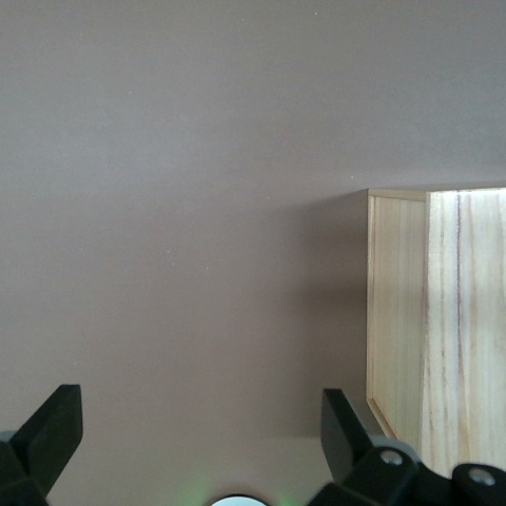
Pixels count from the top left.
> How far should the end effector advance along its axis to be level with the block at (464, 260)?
around 10.2 inches
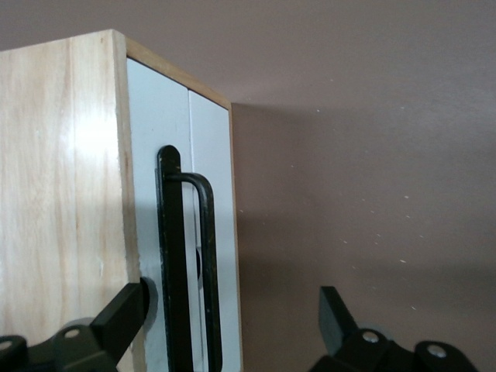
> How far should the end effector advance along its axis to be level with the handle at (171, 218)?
around 2.1 inches
